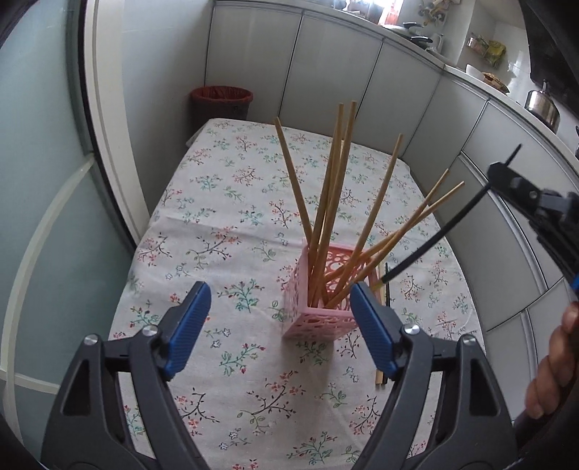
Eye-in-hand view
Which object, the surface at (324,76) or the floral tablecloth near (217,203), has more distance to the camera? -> the surface at (324,76)
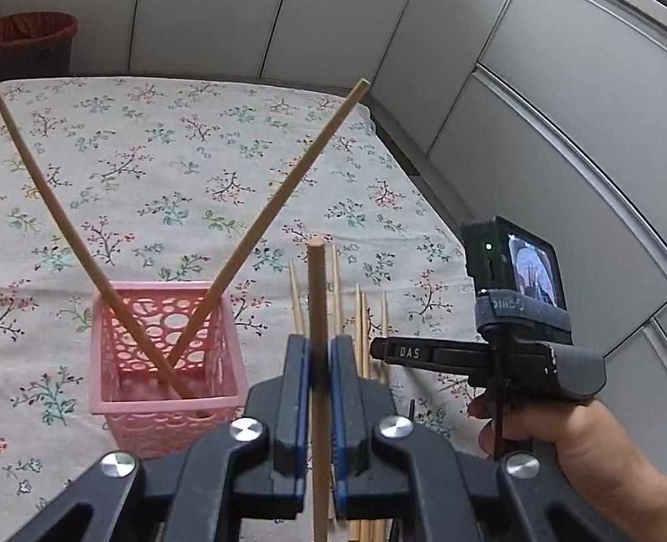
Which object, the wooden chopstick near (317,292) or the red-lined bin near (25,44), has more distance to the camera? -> the red-lined bin
